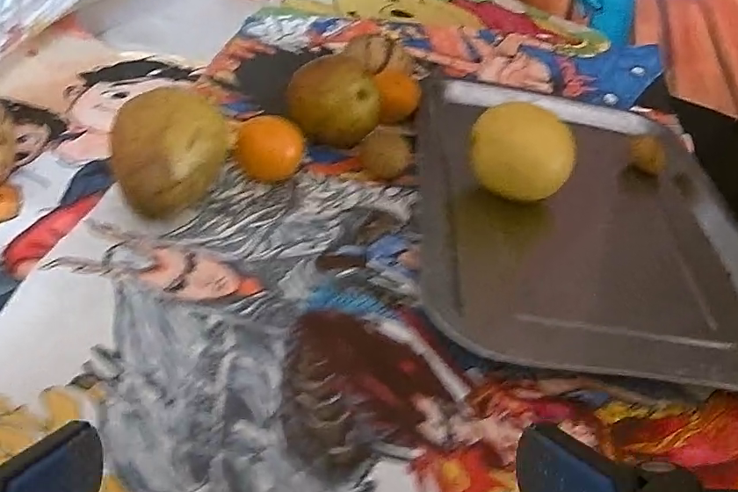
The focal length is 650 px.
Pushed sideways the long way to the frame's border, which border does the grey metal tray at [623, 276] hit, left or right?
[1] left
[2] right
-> [1]
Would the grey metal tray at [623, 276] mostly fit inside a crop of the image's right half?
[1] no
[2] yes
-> [2]
